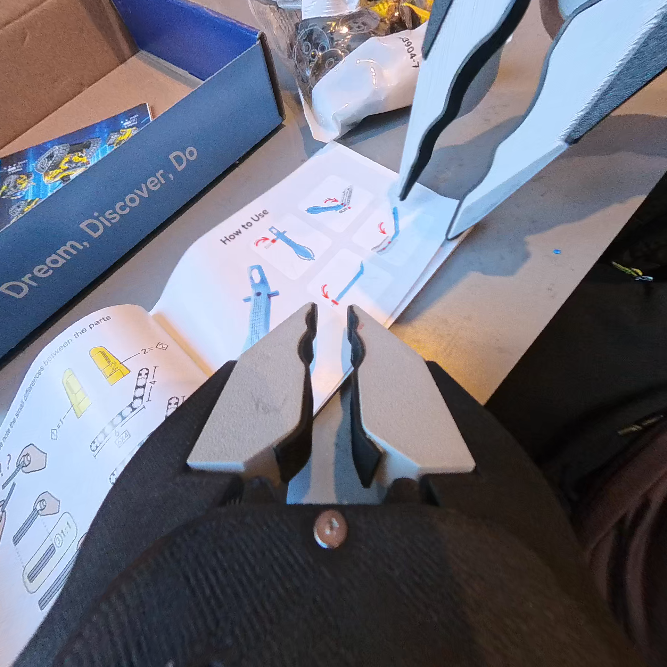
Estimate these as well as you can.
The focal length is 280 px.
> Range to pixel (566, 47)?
0.103 metres.
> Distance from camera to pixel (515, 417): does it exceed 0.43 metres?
no
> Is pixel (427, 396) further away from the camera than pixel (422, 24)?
no
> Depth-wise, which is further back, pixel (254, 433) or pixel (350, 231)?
I'd go with pixel (350, 231).
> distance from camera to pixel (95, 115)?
Depth: 0.276 metres.
